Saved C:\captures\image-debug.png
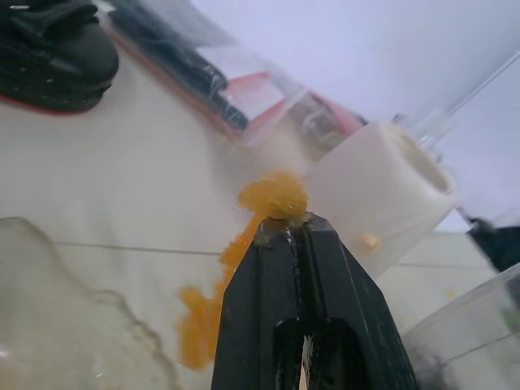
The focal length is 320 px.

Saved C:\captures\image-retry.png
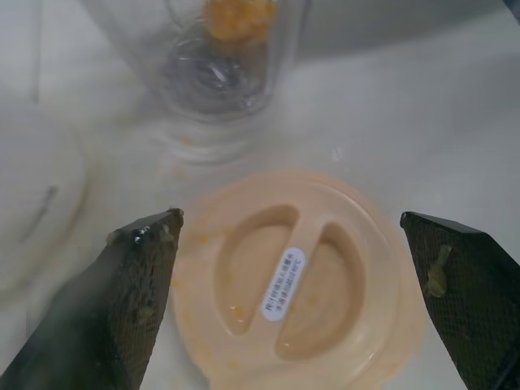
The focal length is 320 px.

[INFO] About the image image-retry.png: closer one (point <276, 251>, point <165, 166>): point <276, 251>
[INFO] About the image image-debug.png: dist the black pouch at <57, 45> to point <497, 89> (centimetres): 111.6
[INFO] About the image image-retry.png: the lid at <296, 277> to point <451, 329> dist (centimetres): 8.6
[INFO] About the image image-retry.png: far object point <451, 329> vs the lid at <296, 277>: lid at <296, 277>
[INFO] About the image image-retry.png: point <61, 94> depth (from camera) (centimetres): 24.1
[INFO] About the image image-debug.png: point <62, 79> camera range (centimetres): 25.6
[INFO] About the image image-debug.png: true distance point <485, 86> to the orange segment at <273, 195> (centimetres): 113.6
